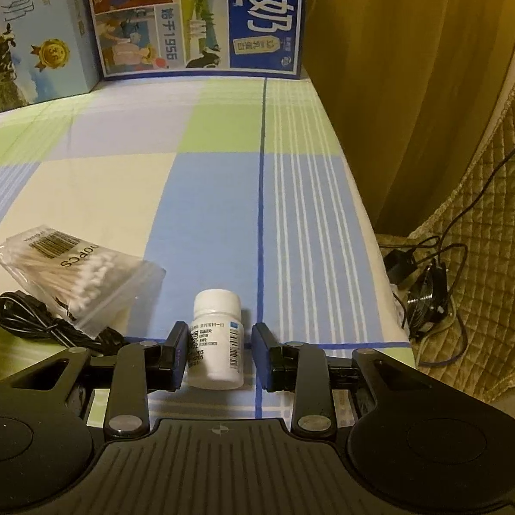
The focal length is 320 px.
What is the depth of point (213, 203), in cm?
24.0
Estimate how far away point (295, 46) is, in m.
0.344
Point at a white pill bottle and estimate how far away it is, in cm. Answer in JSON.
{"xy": [216, 331], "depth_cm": 13.2}
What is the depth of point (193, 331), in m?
0.137
